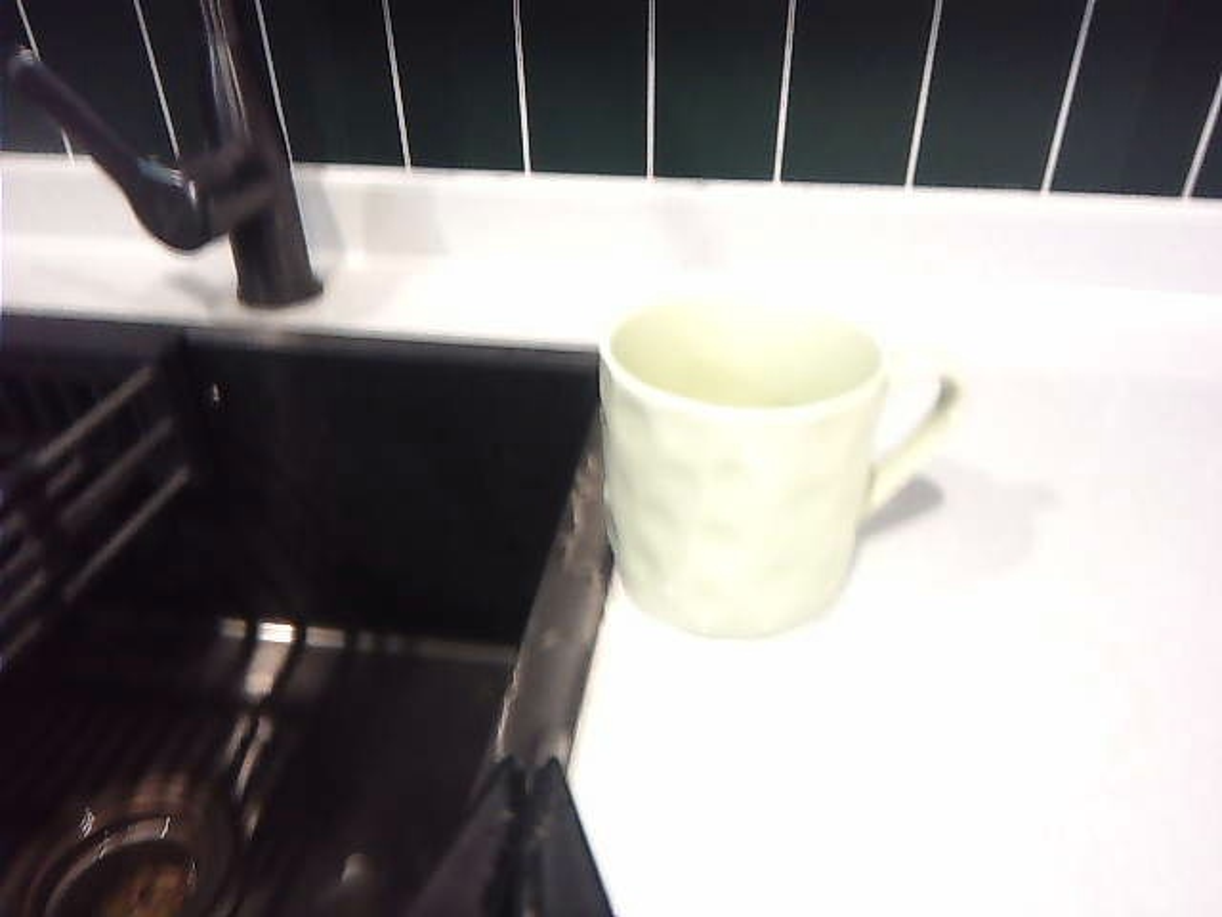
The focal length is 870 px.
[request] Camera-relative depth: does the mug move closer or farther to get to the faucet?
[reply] Farther.
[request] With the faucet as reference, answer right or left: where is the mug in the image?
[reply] Right.
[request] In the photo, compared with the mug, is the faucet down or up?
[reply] Up.
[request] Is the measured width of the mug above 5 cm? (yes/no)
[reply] Yes.
